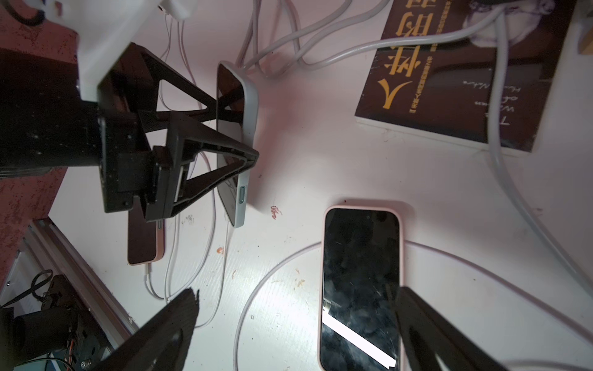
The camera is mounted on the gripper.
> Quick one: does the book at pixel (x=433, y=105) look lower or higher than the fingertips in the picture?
higher
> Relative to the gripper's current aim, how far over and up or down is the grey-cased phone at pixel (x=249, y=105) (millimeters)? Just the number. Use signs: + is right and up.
(-34, 65)
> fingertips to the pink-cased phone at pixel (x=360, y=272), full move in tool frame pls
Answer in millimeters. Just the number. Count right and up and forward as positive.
(63, -72, 78)
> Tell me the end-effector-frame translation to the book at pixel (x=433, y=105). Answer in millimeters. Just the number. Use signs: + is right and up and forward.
(133, 59, 146)
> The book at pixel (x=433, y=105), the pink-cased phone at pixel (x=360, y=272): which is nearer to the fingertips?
pink-cased phone
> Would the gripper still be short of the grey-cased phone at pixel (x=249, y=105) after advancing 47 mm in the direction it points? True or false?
true
